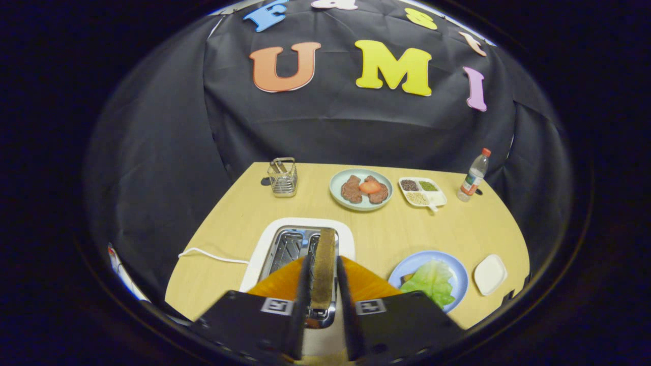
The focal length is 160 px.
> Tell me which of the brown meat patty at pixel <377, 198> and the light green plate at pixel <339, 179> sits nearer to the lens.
The brown meat patty.
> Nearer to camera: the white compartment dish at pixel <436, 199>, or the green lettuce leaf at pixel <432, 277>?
The green lettuce leaf.
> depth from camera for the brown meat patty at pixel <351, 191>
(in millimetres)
About 515 mm.
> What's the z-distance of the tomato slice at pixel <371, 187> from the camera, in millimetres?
About 516 mm.
